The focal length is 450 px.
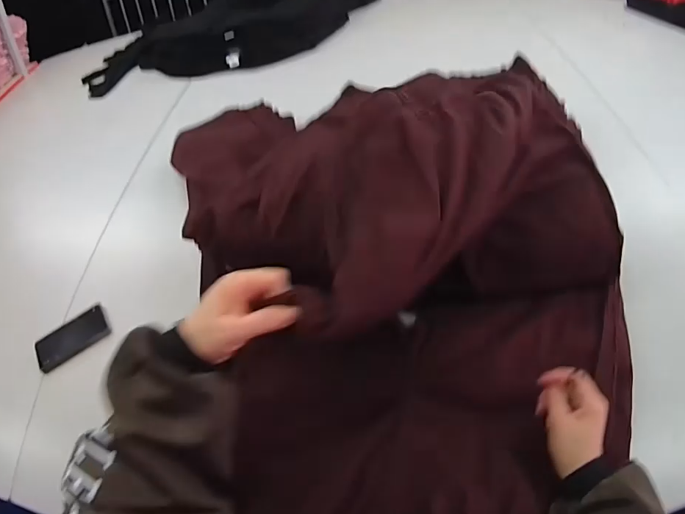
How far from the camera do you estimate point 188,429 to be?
34.1 cm

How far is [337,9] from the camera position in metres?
1.51

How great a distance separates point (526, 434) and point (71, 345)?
71.5 cm

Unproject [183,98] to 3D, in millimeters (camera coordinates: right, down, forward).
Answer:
(-511, -489, 1306)

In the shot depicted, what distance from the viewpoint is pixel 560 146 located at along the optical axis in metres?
0.56

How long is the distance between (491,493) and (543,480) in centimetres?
6.2

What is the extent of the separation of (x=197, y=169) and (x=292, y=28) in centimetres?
86.3

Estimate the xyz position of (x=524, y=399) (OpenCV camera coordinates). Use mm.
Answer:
(200, 164, 461)

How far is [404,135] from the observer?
0.42m

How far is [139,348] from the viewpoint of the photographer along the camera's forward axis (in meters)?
0.36

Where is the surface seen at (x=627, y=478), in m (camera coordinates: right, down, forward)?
(0.262, 0.219, 0.328)

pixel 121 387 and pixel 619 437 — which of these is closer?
pixel 121 387

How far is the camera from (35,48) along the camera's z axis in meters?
5.82

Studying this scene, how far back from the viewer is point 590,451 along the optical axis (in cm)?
38.7

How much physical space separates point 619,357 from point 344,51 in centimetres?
123.2

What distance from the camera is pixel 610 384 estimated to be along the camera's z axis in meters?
0.45

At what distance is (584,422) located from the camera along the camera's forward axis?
0.40 meters

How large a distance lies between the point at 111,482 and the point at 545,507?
0.40 m

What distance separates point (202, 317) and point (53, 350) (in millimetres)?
509
